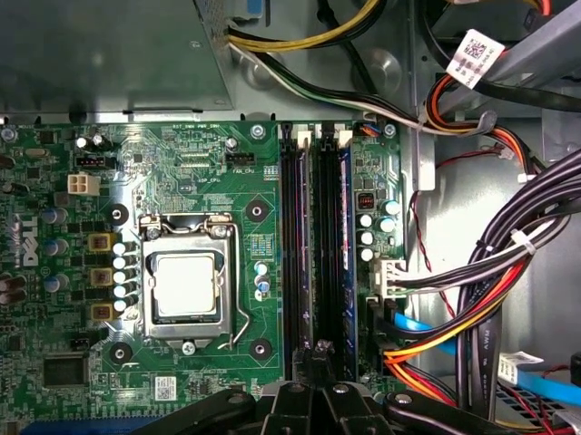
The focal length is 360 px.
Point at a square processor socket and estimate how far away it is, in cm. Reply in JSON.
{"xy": [184, 292], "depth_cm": 18.9}
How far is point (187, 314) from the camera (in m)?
0.190
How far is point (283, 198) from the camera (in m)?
0.194
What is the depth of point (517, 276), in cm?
14.7
